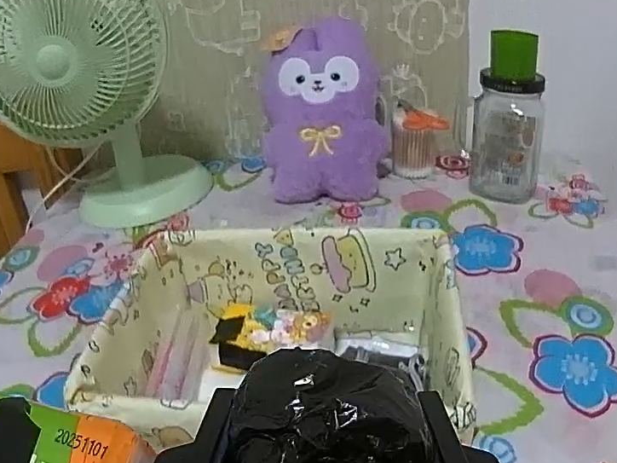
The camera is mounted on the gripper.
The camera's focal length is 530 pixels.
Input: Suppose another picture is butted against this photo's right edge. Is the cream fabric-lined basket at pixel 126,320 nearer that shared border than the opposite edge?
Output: No.
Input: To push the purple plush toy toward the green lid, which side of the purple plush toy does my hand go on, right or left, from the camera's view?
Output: Left.
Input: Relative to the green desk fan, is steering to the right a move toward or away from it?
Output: Away from.
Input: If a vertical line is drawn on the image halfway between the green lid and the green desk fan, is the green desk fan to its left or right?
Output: Left.
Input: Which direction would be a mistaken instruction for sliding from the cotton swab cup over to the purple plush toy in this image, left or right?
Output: Right.
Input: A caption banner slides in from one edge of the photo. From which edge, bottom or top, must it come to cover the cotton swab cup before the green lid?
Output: Bottom.
